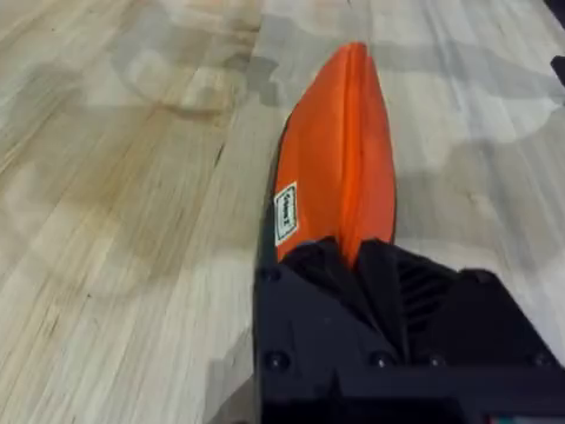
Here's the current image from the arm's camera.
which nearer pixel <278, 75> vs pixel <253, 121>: pixel <253, 121>
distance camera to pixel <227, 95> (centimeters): 39.2
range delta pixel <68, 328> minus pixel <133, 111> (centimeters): -12.9
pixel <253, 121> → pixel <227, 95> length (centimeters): 4.1
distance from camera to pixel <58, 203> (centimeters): 27.0
